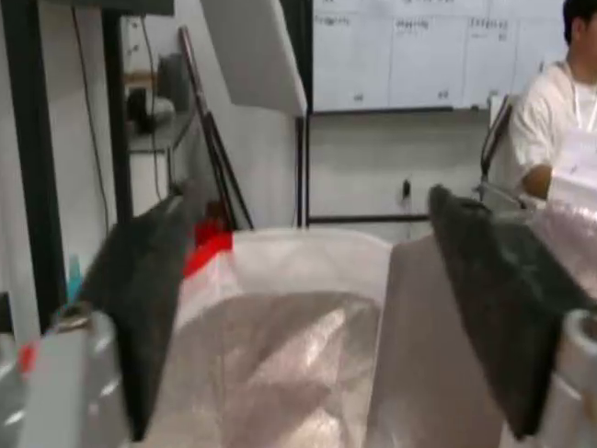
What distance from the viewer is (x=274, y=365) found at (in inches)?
11.28

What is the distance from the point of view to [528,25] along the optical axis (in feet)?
8.87

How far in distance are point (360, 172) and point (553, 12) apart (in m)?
1.33

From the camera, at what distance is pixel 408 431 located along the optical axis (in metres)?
0.30

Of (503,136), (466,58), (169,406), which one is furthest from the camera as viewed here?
(466,58)

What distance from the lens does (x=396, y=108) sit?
2.70 meters

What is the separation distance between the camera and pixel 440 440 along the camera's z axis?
0.30 m

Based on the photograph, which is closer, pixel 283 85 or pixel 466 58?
pixel 283 85

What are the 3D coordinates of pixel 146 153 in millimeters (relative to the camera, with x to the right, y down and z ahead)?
(-580, -203, 1681)

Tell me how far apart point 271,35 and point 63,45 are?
0.68m

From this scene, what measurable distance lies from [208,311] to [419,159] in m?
2.87

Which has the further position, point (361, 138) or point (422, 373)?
point (361, 138)

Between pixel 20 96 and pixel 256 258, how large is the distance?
2.052ft

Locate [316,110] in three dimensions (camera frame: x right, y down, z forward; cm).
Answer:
(10.3, -50.3, 265.4)

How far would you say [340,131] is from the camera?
2.85 meters

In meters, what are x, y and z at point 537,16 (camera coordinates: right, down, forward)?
(1.413, -0.926, 2.696)

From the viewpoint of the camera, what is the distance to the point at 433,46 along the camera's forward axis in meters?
2.66

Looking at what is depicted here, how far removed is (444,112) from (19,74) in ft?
8.51

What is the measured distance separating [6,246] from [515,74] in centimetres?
279.1

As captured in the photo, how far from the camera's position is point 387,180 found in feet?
9.78

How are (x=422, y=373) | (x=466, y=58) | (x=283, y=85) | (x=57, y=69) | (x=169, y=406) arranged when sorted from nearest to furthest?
(x=169, y=406)
(x=422, y=373)
(x=57, y=69)
(x=283, y=85)
(x=466, y=58)

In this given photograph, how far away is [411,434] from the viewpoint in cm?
29.7
